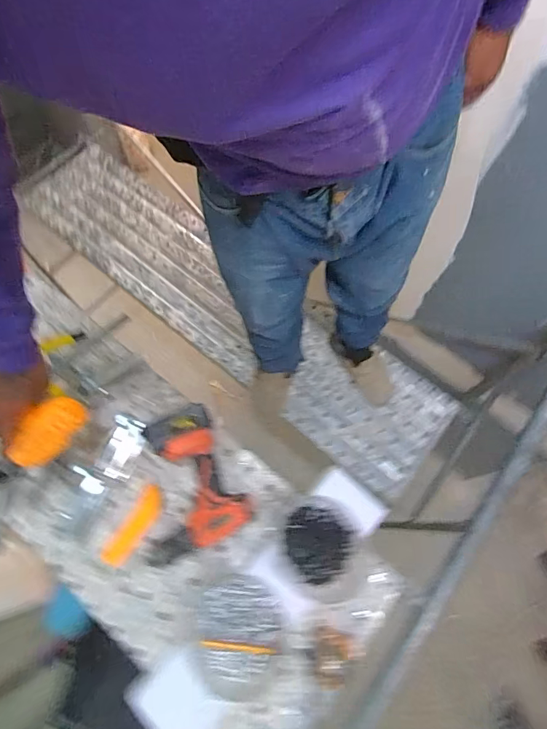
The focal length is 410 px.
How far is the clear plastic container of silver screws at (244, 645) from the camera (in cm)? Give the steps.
Edge pixels: (239, 572), (239, 701)
True span parallel to the image plane ≈ 21.2 cm
Apparent span = 701 - 572 = 129 px
Distance = focal length × true span / apparent span = 410 × 21.2 / 129 = 67.4 cm
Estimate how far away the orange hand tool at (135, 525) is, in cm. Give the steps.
Edge pixels: (160, 488), (107, 565)
True span parallel to the image plane ≈ 17.1 cm
Apparent span = √((160 - 107)² + (565 - 488)²) = 93 px
Distance = focal length × true span / apparent span = 410 × 17.1 / 93 = 75.4 cm
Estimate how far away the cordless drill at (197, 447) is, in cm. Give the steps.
Edge pixels: (192, 403), (192, 552)
True span parallel to the image plane ≈ 27.2 cm
Apparent span = 552 - 403 = 149 px
Distance = focal length × true span / apparent span = 410 × 27.2 / 149 = 74.8 cm
